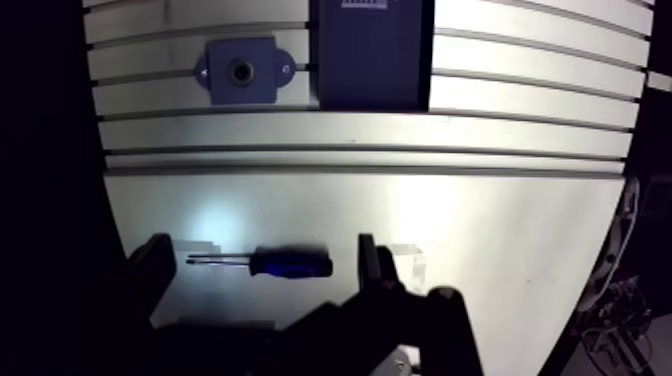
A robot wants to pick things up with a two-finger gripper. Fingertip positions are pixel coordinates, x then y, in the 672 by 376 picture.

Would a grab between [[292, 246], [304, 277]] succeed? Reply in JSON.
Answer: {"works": true}

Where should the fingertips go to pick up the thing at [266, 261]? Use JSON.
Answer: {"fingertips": [[273, 244], [278, 278]]}

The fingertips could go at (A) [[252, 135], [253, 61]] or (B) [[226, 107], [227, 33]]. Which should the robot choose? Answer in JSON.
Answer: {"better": "B", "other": "finger_hits_object"}

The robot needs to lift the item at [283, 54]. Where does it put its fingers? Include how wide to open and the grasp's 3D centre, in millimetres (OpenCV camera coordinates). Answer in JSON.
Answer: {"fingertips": [[241, 31], [245, 107]], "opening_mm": 90, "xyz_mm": [-102, -148, 415]}

